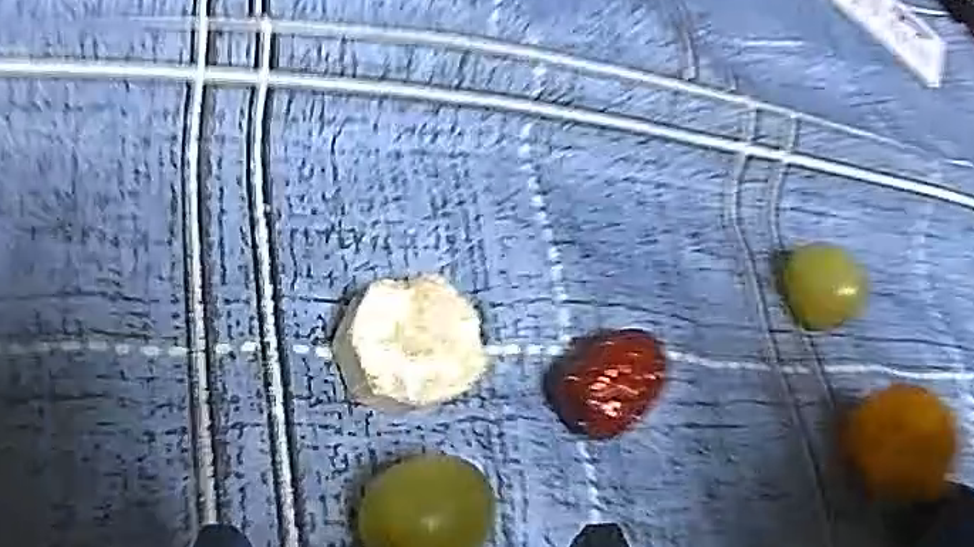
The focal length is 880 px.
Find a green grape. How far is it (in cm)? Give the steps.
Pixel: (427, 513)
Edges: (357, 517), (492, 517)
Apparent size = 492 - 357 = 135 px
Actual size ≈ 2.5 cm
Depth = focal length * actual size / apparent size = 880 * 2.5 / 135 = 16.3 cm
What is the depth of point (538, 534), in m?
0.182
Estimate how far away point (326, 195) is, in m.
0.206
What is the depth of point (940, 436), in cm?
19.9
